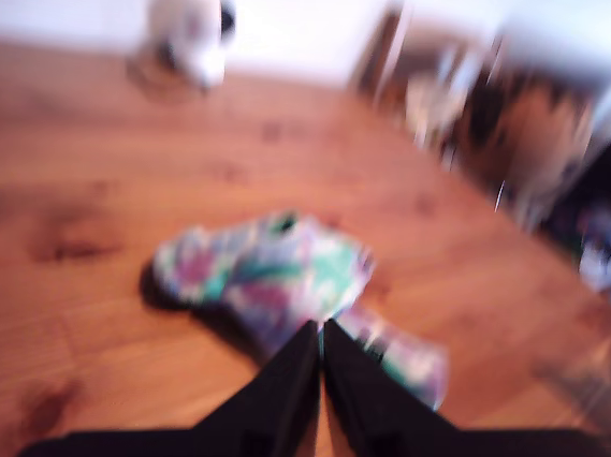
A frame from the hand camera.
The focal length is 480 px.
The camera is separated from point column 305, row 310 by 35.6 centimetres.
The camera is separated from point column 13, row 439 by 26.4 centimetres.
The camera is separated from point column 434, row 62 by 105.0 centimetres.
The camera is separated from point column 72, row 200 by 43.8 centimetres.
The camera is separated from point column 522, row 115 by 91.5 centimetres.
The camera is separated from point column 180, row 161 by 55.9 centimetres.
